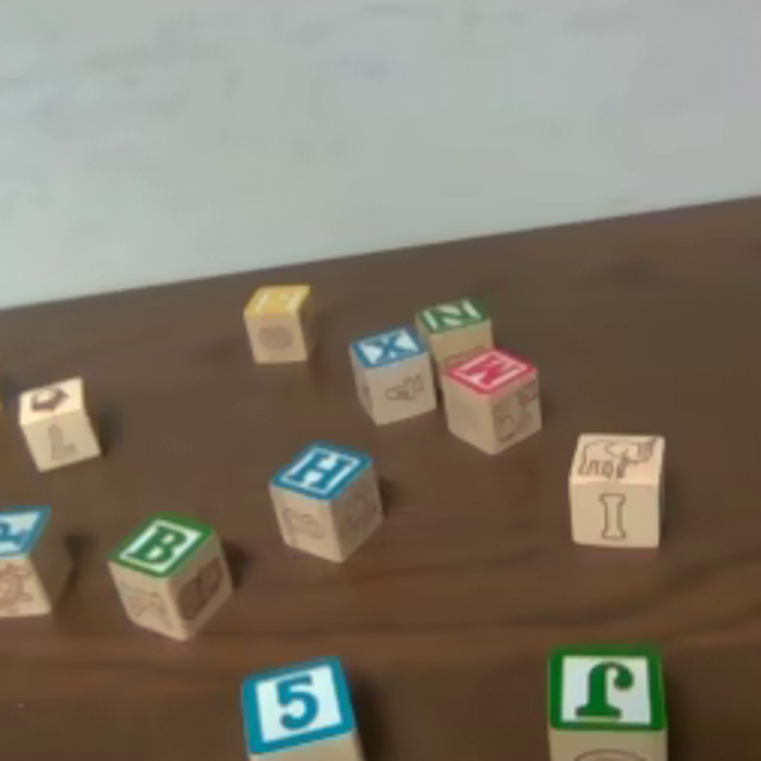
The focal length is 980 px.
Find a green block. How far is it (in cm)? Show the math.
Location: (603, 678)
Opposite edges: (548, 688), (663, 688)
Apparent size = 663 - 548 = 115 px
Real size ≈ 3.0 cm
Depth = focal length · real size / apparent size = 980 · 3.0 / 115 = 25.6 cm
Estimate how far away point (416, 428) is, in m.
0.44
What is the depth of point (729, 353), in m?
0.45
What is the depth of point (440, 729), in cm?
29.9
